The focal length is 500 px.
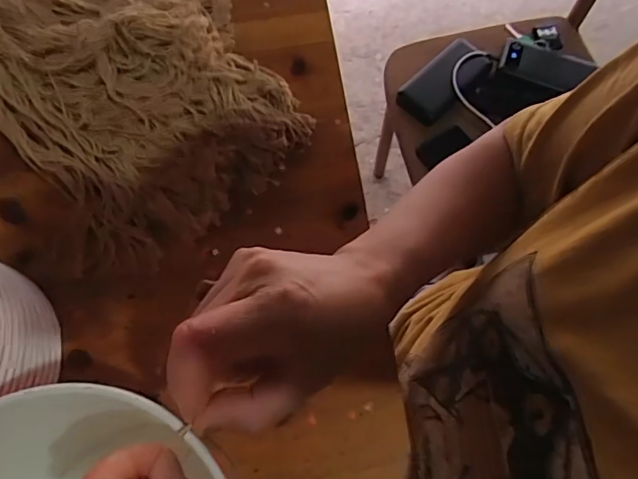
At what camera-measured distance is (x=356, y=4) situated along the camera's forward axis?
137.2 cm

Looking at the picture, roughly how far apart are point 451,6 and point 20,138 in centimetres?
126.4

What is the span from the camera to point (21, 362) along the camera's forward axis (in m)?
0.313

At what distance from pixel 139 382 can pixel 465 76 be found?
66.3 cm

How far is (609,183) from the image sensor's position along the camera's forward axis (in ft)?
0.840

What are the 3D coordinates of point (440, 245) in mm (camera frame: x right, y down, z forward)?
(77, 4, 319)

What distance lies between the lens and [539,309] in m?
0.259

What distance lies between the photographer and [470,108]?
2.481 feet

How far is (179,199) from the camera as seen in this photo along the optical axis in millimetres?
386

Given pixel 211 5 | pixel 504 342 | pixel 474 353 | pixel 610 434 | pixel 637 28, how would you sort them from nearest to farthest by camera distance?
pixel 610 434 → pixel 504 342 → pixel 474 353 → pixel 211 5 → pixel 637 28

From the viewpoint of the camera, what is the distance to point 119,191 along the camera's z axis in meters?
0.385

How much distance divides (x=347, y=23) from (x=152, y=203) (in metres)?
1.125

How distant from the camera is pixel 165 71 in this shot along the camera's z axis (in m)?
0.375

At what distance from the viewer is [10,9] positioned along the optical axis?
1.260 feet

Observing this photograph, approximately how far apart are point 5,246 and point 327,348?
0.296m

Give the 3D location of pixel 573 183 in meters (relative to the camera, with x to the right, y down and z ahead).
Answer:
(0.154, -0.033, 0.304)

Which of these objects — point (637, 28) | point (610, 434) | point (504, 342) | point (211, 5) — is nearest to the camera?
point (610, 434)

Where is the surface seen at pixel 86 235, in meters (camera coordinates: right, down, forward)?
(-0.178, -0.003, 0.386)

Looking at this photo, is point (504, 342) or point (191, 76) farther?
point (191, 76)

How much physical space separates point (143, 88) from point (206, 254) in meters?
0.130

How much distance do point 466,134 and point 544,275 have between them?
1.730ft

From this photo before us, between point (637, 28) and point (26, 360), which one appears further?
point (637, 28)
